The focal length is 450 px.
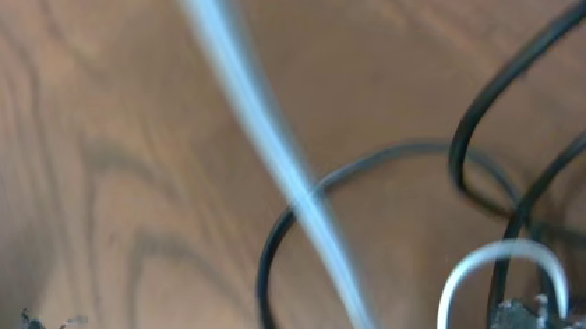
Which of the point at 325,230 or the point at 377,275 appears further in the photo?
the point at 325,230

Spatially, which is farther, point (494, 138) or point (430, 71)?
point (430, 71)

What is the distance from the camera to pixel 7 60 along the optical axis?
44.4 cm

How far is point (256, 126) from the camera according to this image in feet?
0.96

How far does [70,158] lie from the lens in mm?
336

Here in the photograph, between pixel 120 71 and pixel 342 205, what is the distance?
0.23 meters

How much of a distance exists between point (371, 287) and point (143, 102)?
0.22 meters

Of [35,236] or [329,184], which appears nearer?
[329,184]

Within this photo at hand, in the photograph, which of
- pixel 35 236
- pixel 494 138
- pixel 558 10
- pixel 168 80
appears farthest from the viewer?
pixel 168 80

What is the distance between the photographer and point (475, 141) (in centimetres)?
24.2

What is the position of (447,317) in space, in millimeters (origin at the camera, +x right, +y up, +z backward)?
(68, -68, -201)

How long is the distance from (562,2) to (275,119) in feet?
0.58

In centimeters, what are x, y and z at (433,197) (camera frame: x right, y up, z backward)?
(7.0, -1.7, -23.3)

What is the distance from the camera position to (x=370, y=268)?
223mm

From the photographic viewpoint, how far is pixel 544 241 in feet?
0.68

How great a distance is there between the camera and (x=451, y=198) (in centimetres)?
23.0

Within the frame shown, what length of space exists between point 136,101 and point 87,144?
0.05 meters

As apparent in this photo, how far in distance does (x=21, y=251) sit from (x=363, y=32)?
27.9cm

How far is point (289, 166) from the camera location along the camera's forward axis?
269 millimetres

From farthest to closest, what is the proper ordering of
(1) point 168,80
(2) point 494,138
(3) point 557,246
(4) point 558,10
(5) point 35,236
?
(1) point 168,80
(5) point 35,236
(4) point 558,10
(2) point 494,138
(3) point 557,246

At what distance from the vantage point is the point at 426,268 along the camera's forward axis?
0.705 feet

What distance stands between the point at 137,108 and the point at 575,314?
0.30 meters

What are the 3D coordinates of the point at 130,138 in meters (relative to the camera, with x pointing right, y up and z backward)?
(-0.119, 0.019, -0.326)
